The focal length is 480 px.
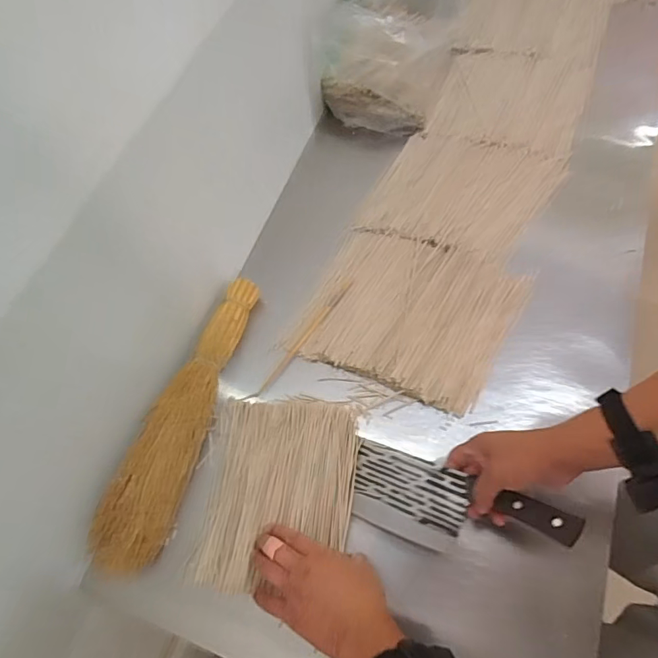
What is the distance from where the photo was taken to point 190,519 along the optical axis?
628 millimetres

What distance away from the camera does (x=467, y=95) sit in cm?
92.6

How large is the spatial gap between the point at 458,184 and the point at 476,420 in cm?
41.1

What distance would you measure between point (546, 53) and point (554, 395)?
72.4 centimetres

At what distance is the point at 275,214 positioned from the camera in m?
0.83

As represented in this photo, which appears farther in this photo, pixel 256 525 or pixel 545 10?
pixel 545 10

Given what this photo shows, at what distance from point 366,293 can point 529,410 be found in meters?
0.28

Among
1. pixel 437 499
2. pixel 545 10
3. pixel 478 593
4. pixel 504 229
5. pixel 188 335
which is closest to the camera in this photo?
pixel 437 499

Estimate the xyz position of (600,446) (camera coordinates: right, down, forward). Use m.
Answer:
(0.255, 0.111, 0.449)

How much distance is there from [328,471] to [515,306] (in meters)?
0.37

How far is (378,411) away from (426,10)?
0.82m

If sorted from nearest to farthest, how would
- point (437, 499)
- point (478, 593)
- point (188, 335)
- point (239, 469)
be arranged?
point (437, 499) < point (239, 469) < point (188, 335) < point (478, 593)

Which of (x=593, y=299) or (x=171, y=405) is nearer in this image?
(x=171, y=405)

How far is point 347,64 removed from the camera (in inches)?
32.30

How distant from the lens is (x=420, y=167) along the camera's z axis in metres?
0.86

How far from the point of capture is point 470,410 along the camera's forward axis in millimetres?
654

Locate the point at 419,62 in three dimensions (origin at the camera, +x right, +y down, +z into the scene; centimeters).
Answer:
(15.5, -45.7, 81.7)

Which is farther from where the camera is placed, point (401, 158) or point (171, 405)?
point (401, 158)

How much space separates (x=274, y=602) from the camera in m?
0.51

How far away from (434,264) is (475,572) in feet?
1.99

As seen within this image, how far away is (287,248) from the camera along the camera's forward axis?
0.81m

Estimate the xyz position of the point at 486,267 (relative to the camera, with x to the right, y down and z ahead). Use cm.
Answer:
(24.6, -9.6, 74.6)

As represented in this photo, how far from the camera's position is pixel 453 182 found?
2.714ft
